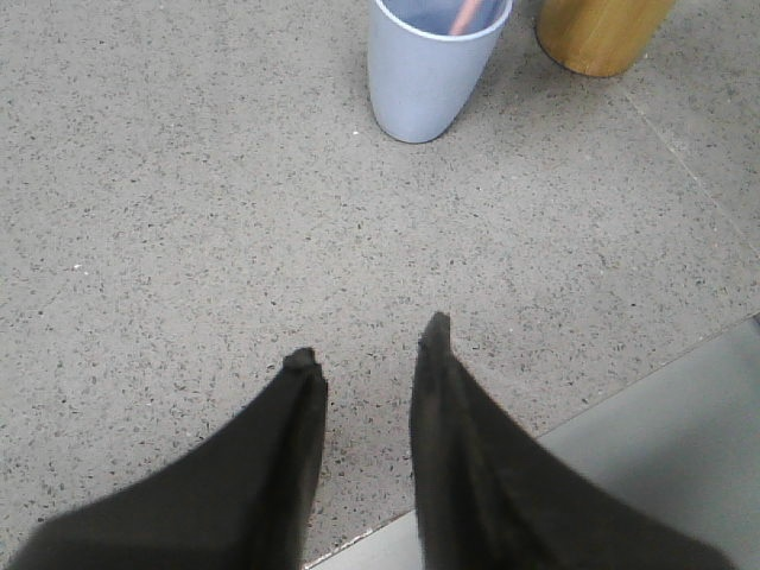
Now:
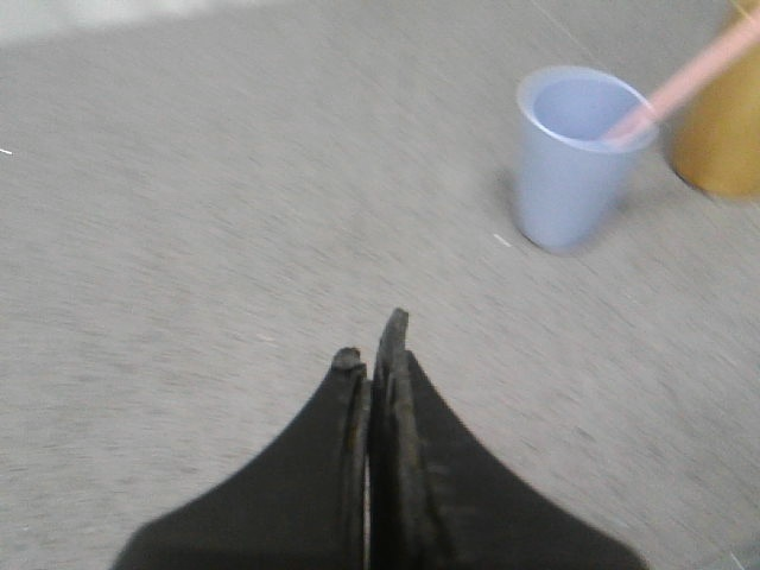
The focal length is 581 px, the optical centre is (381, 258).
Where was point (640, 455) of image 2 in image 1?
[481, 350]
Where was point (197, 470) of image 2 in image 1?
[17, 423]
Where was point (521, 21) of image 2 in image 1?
out of view
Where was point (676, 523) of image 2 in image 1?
hidden
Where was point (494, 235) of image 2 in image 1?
[343, 125]
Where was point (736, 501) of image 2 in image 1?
[565, 385]
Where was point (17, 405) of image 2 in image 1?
out of view
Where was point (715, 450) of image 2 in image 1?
[549, 338]
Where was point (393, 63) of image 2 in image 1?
out of view
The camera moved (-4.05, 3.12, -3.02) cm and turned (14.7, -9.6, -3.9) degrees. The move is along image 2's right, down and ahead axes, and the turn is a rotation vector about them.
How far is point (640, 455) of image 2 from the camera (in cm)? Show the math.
Match in image 1: (481, 350)
Lens distortion: small
Corrected for the turn = (481, 350) rotated by (-14.7, 9.6, 3.9) degrees = (586, 533)
Shift in y = 533 - 455 = 78 px
Pixels from centre = 533 - 258 = 275 px
Depth = (focal length * move down - pixels from centre * move ahead) / shift = (581 * 3.12 - 275 * (-3.02)) / 78 = (1812.72 - (-830.5)) / 78 = 2643.22 / 78 = 33.9 cm
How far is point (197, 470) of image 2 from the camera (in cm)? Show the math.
Match in image 1: (17, 423)
Lens distortion: small
Corrected for the turn = (17, 423) rotated by (-14.7, 9.6, 3.9) degrees = (97, 553)
Shift in x = 97 - 197 = -100 px
Pixels from centre = 97 - 381 = -284 px
Depth = (focal length * move right - pixels from centre * move ahead) / shift = (581 * (-4.05) - (-284) * (-3.02)) / (-100) = (-2353.05 - 857.68) / (-100) = -3210.73 / (-100) = 32.1 cm
